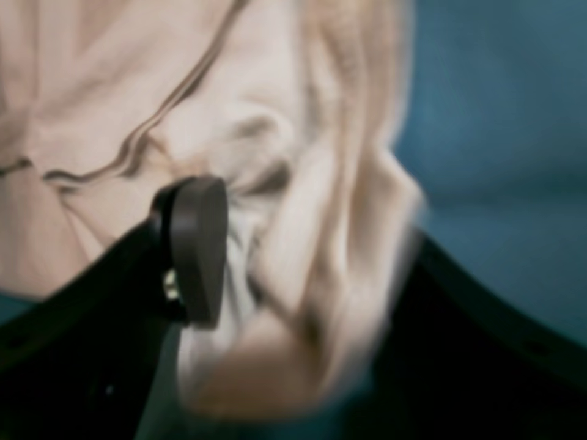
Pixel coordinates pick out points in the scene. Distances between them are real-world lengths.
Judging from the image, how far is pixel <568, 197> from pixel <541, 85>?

about 2.8 cm

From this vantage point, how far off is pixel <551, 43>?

about 8.1 cm

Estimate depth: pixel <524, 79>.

about 8.4 cm

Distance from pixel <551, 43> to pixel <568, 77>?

about 1.0 cm

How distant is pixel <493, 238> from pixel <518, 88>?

about 3.7 cm

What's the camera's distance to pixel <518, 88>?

about 8.5 cm

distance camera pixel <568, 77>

about 8.0 cm

